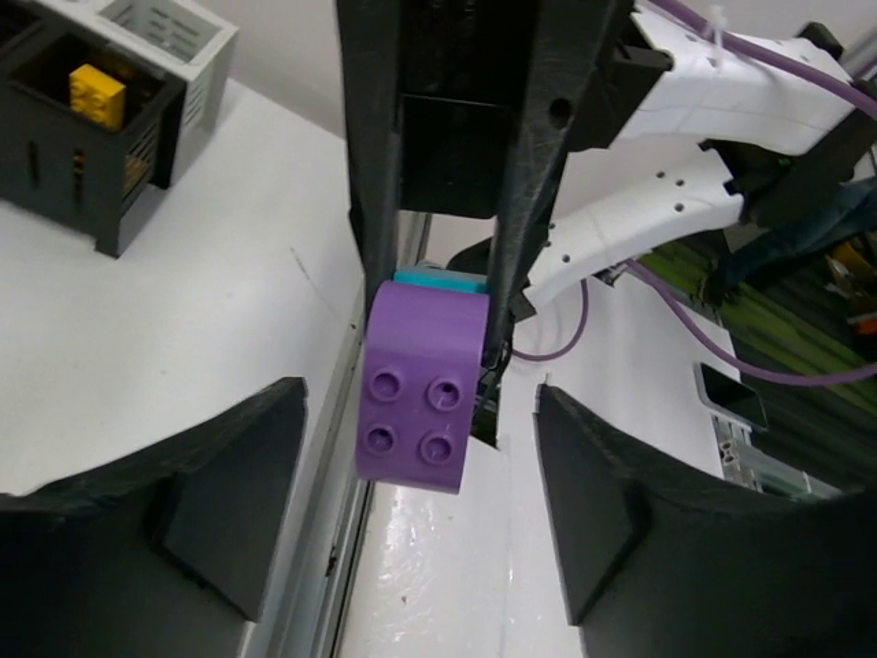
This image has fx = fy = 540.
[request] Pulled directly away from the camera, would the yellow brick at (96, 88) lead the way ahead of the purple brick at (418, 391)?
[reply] yes
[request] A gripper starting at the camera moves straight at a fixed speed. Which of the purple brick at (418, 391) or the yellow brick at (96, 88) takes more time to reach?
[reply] the yellow brick
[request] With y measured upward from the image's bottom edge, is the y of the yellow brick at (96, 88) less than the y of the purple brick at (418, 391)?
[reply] no
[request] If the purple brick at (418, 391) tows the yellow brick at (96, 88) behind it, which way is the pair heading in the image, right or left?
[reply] right
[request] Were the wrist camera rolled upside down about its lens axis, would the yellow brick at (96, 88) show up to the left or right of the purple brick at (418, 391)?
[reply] right
